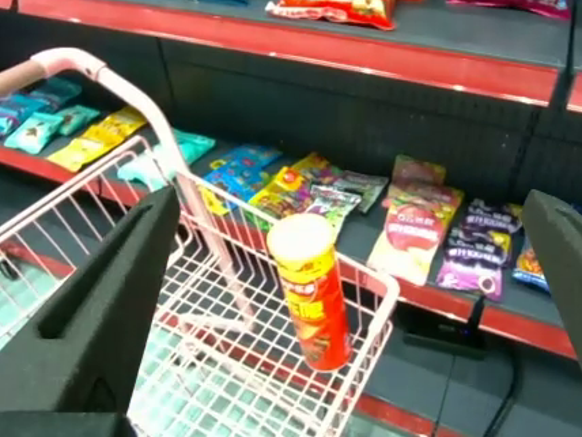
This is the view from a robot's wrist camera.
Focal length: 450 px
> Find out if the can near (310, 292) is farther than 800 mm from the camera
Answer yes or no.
No
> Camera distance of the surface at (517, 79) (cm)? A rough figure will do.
48 cm
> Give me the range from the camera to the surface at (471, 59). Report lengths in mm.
493 mm
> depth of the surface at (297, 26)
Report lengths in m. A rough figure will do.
0.59 m
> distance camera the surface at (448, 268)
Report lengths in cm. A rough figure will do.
76 cm
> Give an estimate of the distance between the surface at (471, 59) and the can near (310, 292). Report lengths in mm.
321 mm
